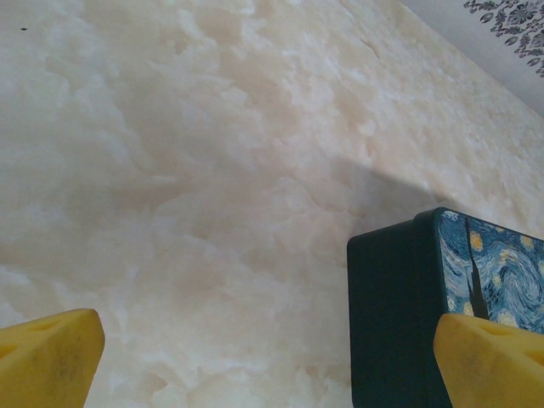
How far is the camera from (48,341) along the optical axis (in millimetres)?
73

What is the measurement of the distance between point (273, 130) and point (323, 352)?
0.519 ft

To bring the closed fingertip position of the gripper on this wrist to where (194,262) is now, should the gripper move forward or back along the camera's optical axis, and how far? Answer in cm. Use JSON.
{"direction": "forward", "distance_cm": 9.7}

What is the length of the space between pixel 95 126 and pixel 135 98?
1.22 inches

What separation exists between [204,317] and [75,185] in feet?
0.320

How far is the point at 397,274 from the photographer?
206 mm

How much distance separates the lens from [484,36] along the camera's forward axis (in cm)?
45.8

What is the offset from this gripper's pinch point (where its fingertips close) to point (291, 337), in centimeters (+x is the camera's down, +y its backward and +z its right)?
(4.8, -11.5, 1.5)

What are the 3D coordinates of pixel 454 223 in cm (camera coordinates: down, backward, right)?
(1.0, -19.9, 11.3)

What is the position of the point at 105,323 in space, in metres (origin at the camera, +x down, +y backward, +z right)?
(0.057, -0.161, -0.078)

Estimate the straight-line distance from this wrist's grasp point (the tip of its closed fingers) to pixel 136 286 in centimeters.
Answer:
10.4

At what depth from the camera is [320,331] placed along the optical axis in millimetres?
220

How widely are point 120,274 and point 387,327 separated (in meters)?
0.158

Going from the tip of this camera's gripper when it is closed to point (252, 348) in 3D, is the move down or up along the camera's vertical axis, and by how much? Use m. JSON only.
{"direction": "down", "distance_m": 0.048}

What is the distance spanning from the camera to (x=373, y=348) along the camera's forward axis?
0.693 ft

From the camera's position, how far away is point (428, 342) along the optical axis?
0.178m

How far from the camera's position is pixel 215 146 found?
22.0 cm

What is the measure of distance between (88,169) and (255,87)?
13.5 cm

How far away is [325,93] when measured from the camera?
0.957ft

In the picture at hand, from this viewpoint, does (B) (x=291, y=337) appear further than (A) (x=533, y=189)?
No

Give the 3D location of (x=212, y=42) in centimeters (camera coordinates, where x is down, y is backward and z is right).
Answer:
(-12.0, -24.4, -4.0)

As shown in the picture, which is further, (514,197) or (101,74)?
(514,197)

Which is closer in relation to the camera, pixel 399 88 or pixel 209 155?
pixel 209 155

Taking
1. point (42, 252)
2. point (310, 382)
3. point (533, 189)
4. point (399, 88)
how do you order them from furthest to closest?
point (533, 189) → point (399, 88) → point (310, 382) → point (42, 252)

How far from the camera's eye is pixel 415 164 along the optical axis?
0.330 meters

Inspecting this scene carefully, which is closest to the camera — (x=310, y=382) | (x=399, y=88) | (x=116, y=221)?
(x=116, y=221)

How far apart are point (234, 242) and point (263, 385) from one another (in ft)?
0.276
